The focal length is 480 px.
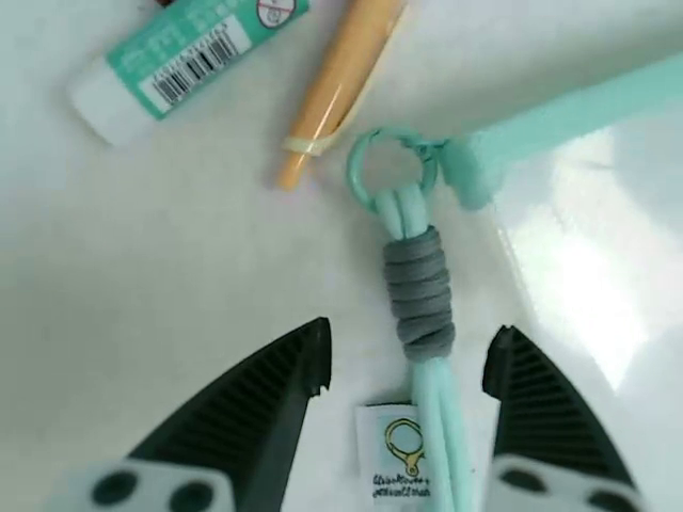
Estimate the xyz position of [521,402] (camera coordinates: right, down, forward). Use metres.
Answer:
(0.034, 0.029, 0.096)

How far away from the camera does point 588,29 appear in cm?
14.2

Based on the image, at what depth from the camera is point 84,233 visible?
13.5 centimetres

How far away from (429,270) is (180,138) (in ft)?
0.26

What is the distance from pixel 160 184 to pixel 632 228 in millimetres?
142

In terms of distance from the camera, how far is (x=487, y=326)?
14.8cm

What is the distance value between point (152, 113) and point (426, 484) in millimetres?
133

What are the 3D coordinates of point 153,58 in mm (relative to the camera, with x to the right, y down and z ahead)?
(-47, -47, 115)

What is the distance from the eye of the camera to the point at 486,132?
131mm

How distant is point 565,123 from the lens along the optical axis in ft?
0.44

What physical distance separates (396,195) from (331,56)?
41 millimetres

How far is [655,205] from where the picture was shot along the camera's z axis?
14.9 centimetres

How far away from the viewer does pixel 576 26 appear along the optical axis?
0.464 ft

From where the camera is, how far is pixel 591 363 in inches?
6.01

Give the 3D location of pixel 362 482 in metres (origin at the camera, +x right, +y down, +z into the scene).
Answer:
(0.003, 0.070, 0.150)

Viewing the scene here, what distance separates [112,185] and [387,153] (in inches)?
3.06

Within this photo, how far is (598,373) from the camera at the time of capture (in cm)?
15.3

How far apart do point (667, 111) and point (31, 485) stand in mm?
221
